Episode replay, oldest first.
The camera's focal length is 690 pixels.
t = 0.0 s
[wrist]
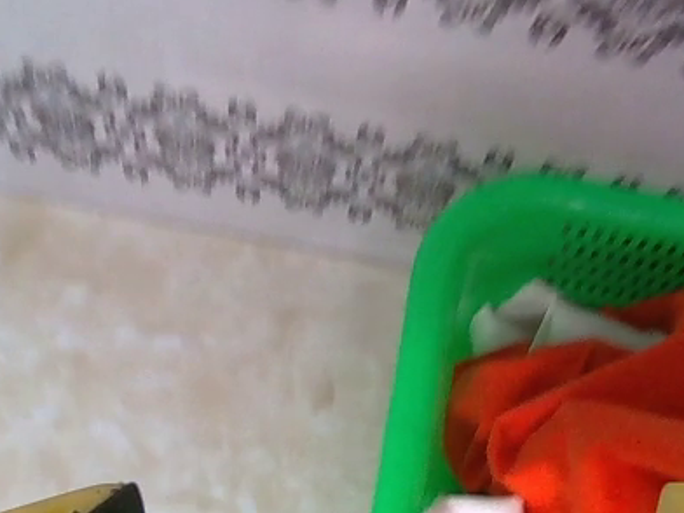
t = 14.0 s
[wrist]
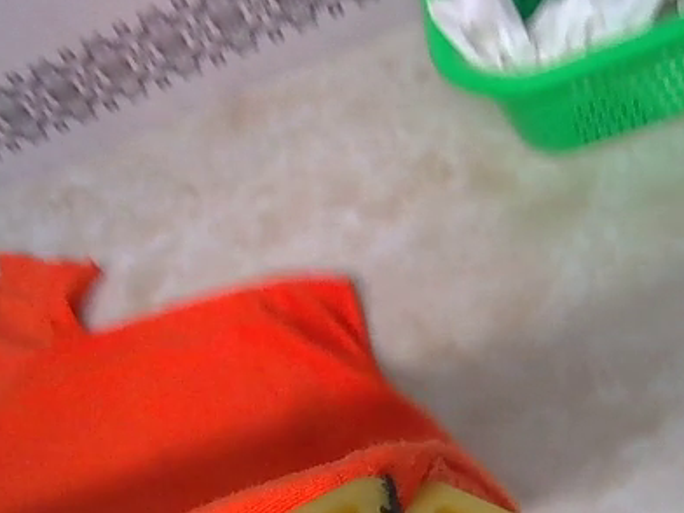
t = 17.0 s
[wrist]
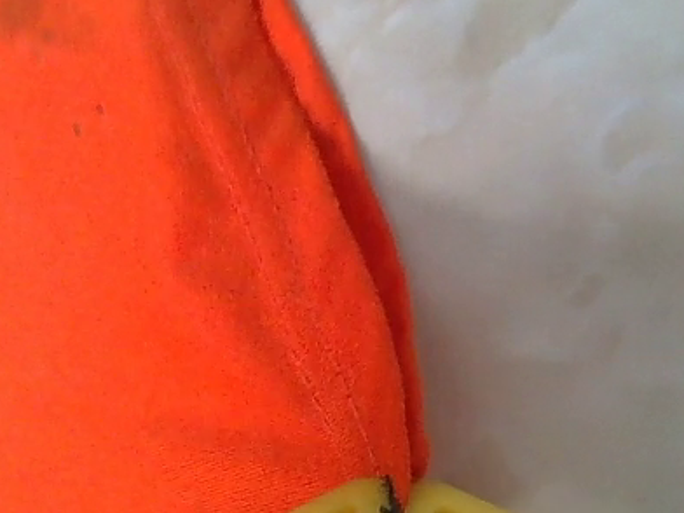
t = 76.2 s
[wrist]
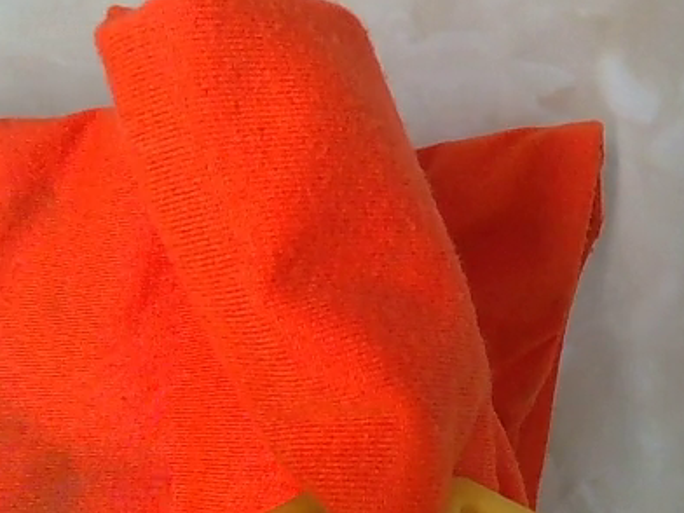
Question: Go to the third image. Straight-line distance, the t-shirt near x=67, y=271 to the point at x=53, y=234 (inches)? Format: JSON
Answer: {"result_in": 0.3}

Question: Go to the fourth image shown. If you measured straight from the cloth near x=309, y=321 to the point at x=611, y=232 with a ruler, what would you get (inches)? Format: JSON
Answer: {"result_in": 6.4}

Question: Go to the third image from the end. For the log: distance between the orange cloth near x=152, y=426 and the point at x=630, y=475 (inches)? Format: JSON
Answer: {"result_in": 11.5}

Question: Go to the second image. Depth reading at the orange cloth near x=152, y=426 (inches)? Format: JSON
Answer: {"result_in": 17.8}

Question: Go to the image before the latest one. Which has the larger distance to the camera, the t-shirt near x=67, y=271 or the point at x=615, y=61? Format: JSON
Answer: {"result": "t-shirt near x=67, y=271"}

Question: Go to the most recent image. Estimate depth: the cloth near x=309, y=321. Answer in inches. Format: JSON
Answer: {"result_in": 2.8}

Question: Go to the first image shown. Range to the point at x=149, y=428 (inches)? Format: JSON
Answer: {"result_in": 13.3}

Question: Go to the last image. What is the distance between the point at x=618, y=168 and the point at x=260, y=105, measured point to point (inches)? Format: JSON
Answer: {"result_in": 6.5}

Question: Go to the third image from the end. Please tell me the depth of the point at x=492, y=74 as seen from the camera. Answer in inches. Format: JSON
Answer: {"result_in": 14.7}

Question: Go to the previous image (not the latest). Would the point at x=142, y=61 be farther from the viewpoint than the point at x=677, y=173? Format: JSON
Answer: {"result": true}

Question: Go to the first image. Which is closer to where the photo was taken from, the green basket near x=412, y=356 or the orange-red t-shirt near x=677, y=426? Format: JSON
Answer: {"result": "orange-red t-shirt"}

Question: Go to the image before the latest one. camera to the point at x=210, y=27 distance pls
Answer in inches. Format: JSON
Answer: {"result_in": 5.2}

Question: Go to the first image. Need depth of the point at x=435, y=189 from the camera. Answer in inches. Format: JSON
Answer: {"result_in": 13.1}

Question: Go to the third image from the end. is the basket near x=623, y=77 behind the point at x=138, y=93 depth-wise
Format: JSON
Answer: {"result": false}

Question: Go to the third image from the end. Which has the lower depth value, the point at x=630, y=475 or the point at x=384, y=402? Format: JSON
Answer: {"result": "point at x=630, y=475"}

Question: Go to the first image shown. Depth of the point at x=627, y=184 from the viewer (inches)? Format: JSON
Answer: {"result_in": 12.0}

